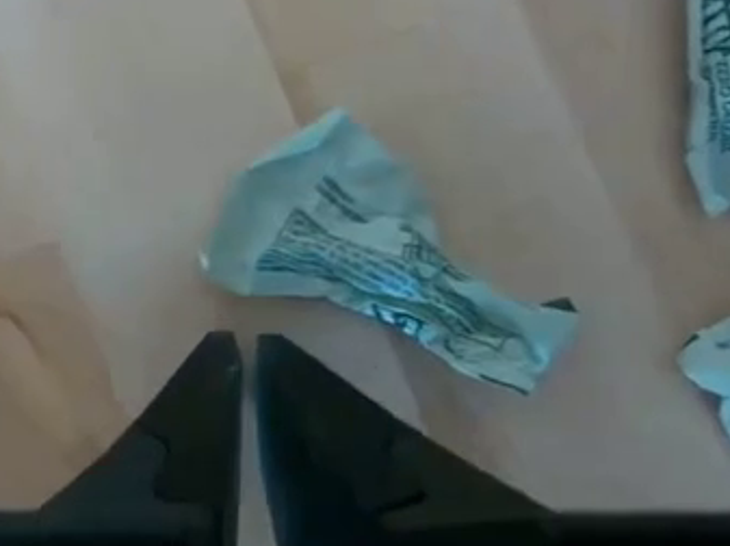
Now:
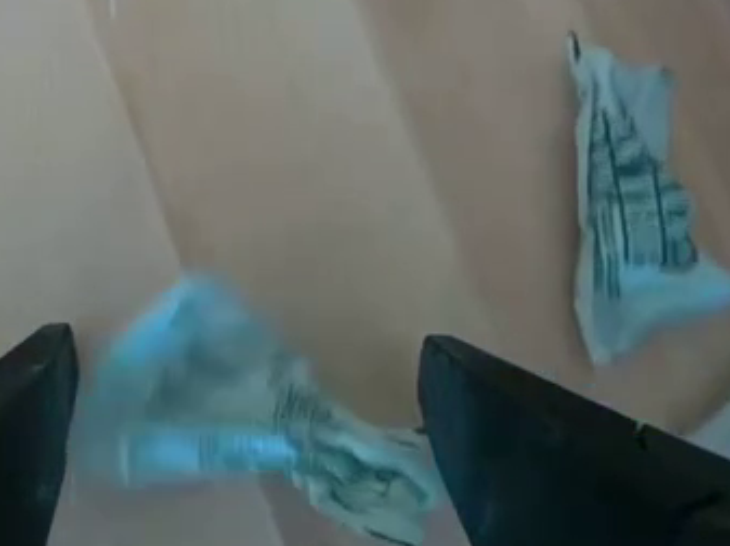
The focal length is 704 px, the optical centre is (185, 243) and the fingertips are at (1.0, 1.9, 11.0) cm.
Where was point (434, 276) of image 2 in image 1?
[545, 138]
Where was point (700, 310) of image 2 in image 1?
out of view
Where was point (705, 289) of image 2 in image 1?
out of view
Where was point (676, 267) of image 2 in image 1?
out of view
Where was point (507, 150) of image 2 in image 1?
[618, 12]
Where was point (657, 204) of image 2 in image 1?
out of view
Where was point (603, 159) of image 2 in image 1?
[717, 10]
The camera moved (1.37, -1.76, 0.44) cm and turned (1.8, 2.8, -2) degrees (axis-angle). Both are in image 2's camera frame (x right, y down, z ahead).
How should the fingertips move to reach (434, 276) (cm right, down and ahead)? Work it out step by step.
In image 1: (545, 138)
Lens distortion: small
Corrected for the turn = (545, 138) rotated by (-1.8, -2.8, 2) degrees = (504, 174)
Disparity in y = 174 − 276 = -102 px
Pixels from centre = 174 − 243 = -69 px
Depth = (focal length × move down − pixels from centre × move ahead) / disparity = (704 × (-1.76) − (-69) × 0.44) / (-102) = (-1239.04 − (-30.36)) / (-102) = -1208.68 / (-102) = 11.8 cm
Right of the camera = (x − centre x) × depth / focal length = (434 − 185) × 11.8 / 704 = 4.2 cm
Down from the camera = (y − centre y) × depth / focal length = (276 − 243) × 11.8 / 704 = 0.6 cm
From the fingertips = (right, down, depth) − fingertips = (4.2, 0.6, 11.8) − (1.0, 1.9, 11.0) = (3.2, -1.3, 0.8) cm
Between the fingers? maybe
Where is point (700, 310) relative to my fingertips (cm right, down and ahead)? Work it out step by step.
In image 1: out of view, so can't triangulate
Depth ≈ 11.3 cm
Right of the camera = (x − centre x) × depth / focal length = (700 − 185) × 11.3 / 704 = 8.3 cm
Down from the camera = (y − centre y) × depth / focal length = (310 − 243) × 11.3 / 704 = 1.1 cm
From the fingertips = (right, down, depth) − fingertips = (8.3, 1.1, 11.3) − (1.0, 1.9, 11.0) = (7.3, -0.8, 0.3) cm
Between the fingers? no
